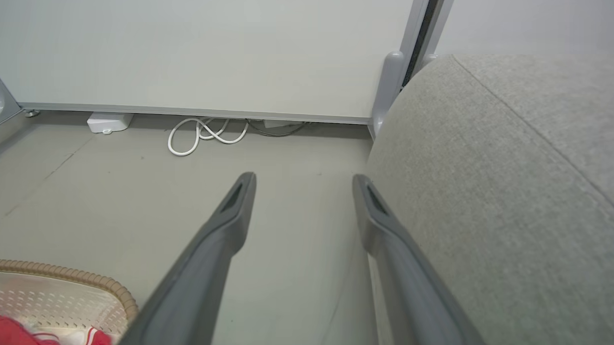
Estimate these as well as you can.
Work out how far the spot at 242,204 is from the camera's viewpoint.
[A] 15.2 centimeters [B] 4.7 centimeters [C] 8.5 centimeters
[C]
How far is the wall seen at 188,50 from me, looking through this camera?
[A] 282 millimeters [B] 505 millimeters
[B]
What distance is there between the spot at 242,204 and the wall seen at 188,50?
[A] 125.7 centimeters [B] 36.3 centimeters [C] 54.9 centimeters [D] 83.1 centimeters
[C]
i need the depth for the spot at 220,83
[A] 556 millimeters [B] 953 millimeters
[A]
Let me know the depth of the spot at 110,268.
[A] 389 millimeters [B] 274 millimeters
[A]
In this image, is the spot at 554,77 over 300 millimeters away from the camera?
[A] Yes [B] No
[B]
